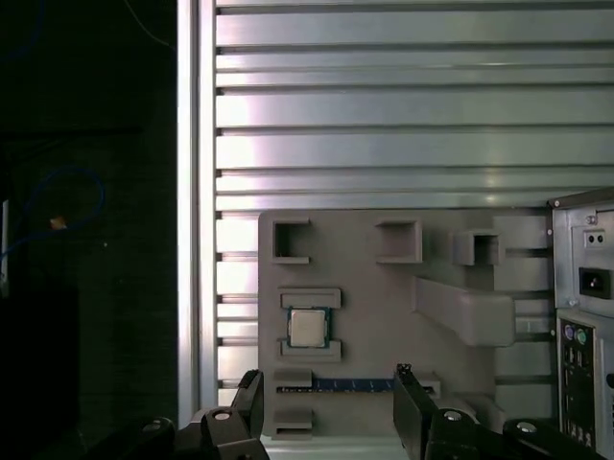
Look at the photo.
the small square cpu width estimate:
1.4 inches
